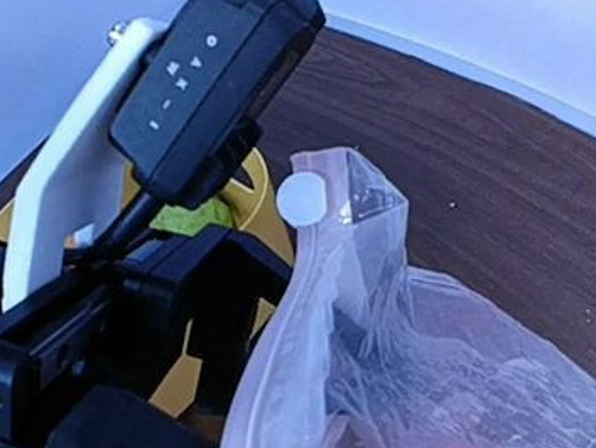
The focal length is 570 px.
Comparing how far pixel (436, 124) and pixel (328, 32) are from the camera, the nearer is pixel (436, 124).
Comparing how far pixel (206, 53) and pixel (318, 60) are from the camera, the nearer is pixel (206, 53).
Comparing how far pixel (73, 56) and pixel (552, 44) are from the camera, the nearer is pixel (552, 44).
The depth at pixel (86, 335) is 12.6 centimetres.
